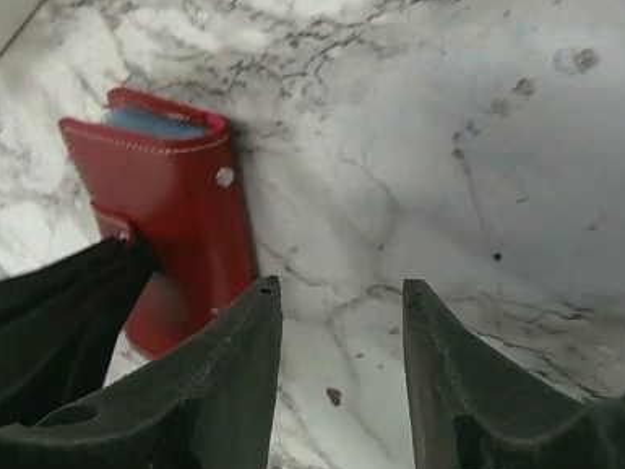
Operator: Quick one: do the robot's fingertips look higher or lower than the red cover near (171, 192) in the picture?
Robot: lower
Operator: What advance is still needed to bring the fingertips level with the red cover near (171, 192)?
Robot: approx. 5.5 cm
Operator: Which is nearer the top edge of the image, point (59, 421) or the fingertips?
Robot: the fingertips
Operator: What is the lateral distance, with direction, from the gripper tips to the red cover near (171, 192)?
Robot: left 5.6 cm
